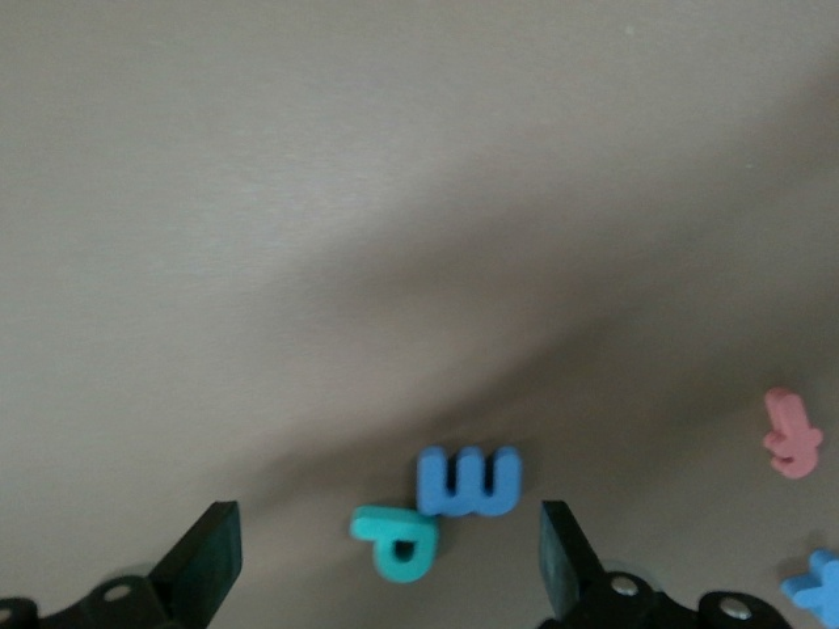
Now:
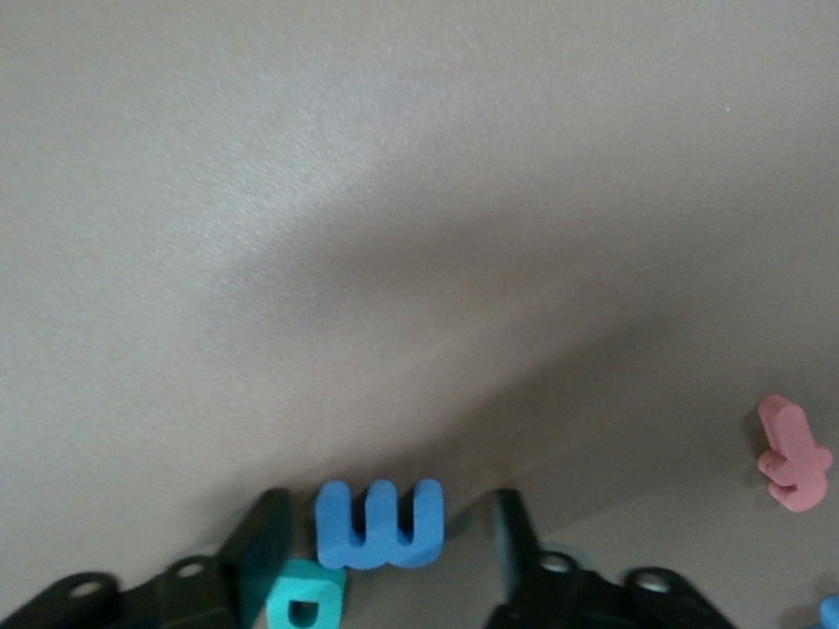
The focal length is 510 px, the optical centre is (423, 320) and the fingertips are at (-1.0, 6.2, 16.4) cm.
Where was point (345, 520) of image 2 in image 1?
[440, 477]
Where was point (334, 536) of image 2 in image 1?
[431, 489]
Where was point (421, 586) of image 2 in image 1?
[499, 531]
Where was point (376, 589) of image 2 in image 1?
[463, 530]
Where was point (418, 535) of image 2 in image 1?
[498, 490]
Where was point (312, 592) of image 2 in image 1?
[411, 533]
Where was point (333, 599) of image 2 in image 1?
[429, 539]
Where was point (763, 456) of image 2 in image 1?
[768, 435]
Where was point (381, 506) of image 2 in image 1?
[470, 467]
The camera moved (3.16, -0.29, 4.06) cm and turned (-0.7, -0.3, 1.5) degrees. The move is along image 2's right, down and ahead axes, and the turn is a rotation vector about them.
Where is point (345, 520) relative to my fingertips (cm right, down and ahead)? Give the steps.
Same point in image 1: (440, 477)
Lens distortion: small
Without the rotation = (440, 477) rotated by (0.7, 0.3, -1.5) degrees = (447, 470)
Parallax in x = 447 - 345 = 102 px
Pixels from centre = 447 - 423 = 24 px
Depth = (focal length * move right - pixels from centre * move ahead) / parallax = (510 * 3.16 - 24 * 4.06) / 102 = (1611.6 - 97.44) / 102 = 1514.16 / 102 = 14.8 cm
Right of the camera = (x - centre x) * depth / focal length = (345 - 423) * 14.8 / 510 = -2.3 cm
Down from the camera = (y - centre y) * depth / focal length = (520 - 320) * 14.8 / 510 = 5.8 cm
From the fingertips = (right, down, depth) - fingertips = (-2.3, 5.8, 14.8) - (-1.0, 6.2, 16.4) = (-1.3, -0.4, -1.6) cm
Would closing now pinch that exact spot? yes
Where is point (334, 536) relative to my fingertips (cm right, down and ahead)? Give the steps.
Same point in image 1: (431, 489)
Lens distortion: small
Without the rotation = (431, 489) rotated by (0.7, 0.3, -1.5) degrees = (438, 482)
Parallax in x = 438 - 334 = 104 px
Pixels from centre = 438 - 423 = 15 px
Depth = (focal length * move right - pixels from centre * move ahead) / parallax = (510 * 3.16 - 15 * 4.06) / 104 = (1611.6 - 60.9) / 104 = 1550.7 / 104 = 14.9 cm
Right of the camera = (x - centre x) * depth / focal length = (334 - 423) * 14.9 / 510 = -2.6 cm
Down from the camera = (y - centre y) * depth / focal length = (536 - 320) * 14.9 / 510 = 6.3 cm
From the fingertips = (right, down, depth) - fingertips = (-2.6, 6.3, 14.9) - (-1.0, 6.2, 16.4) = (-1.6, 0.1, -1.5) cm
Would closing now pinch that exact spot? yes
